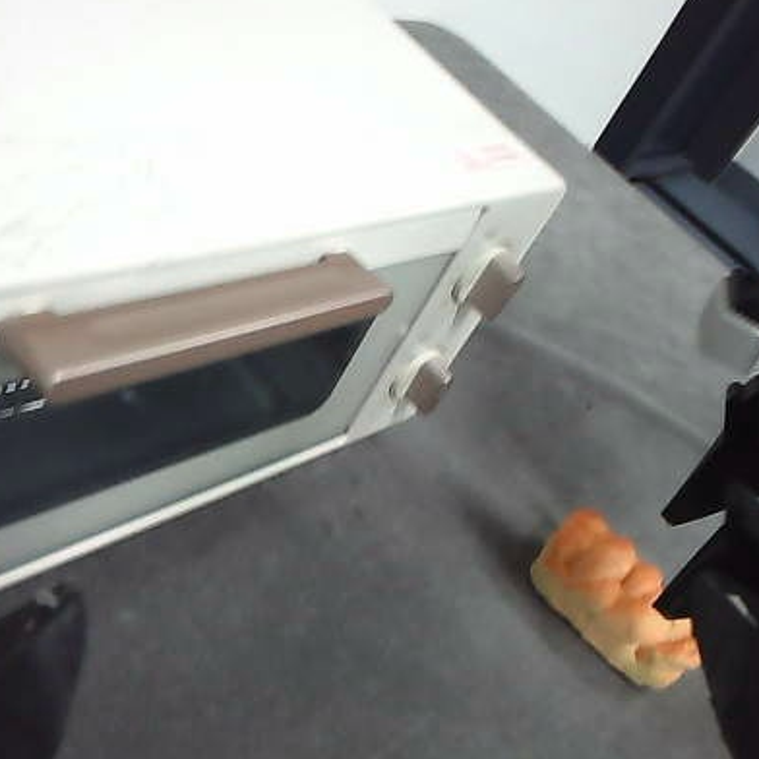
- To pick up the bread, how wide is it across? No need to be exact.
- Just about 2 in.
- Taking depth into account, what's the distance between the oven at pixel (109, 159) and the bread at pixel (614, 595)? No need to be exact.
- About 14 in, straight-line.
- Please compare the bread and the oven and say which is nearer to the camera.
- The oven is in front.
